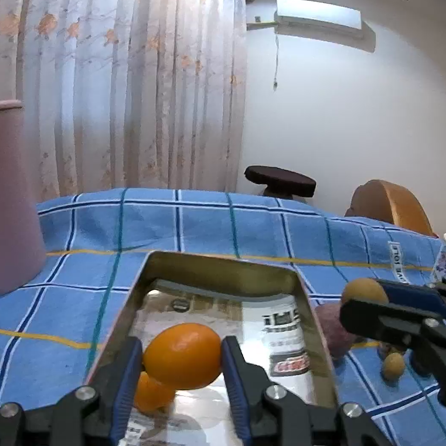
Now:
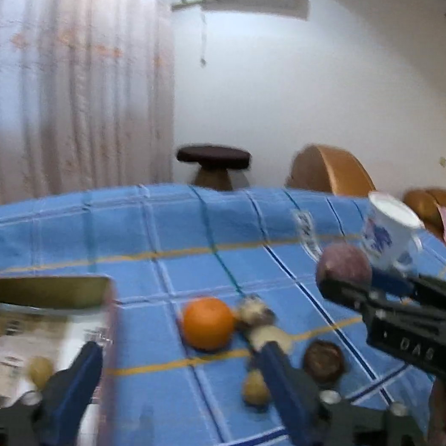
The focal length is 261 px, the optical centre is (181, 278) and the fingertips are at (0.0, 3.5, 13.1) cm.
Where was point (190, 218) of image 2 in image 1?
[316, 232]
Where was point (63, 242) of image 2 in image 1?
[206, 233]
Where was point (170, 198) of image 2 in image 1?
[299, 212]
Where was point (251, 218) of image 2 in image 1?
[360, 241]
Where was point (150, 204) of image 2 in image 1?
[284, 214]
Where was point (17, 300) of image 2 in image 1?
[180, 279]
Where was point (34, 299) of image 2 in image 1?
[204, 280]
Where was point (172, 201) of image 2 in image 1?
[302, 215]
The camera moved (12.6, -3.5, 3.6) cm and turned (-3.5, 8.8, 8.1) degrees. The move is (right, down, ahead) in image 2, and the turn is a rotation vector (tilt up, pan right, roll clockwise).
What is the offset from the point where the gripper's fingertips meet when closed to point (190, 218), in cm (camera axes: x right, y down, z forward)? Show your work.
In image 1: (316, 232)
Lens distortion: too large to triangulate
Depth by eye ~ 33.6 cm
Right of the camera = (x - centre x) * depth / focal length = (190 - 181) * 33.6 / 261 = 1.2 cm
Down from the camera = (y - centre y) * depth / focal length = (218 - 278) * 33.6 / 261 = -7.7 cm
Offset = (right, down, depth) - fingertips = (1.2, -7.7, 33.6) - (0.0, 3.5, 13.1) = (1.2, -11.2, 20.5) cm
Between the fingers? no
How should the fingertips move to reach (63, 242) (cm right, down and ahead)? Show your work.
In image 1: (206, 233)
Lens distortion: too large to triangulate
Depth by eye ~ 31.0 cm
Right of the camera ~ -15.2 cm
Down from the camera ~ -4.6 cm
Offset = (right, down, depth) - fingertips = (-15.2, -4.6, 31.0) - (0.0, 3.5, 13.1) = (-15.2, -8.1, 17.9) cm
Between the fingers? no
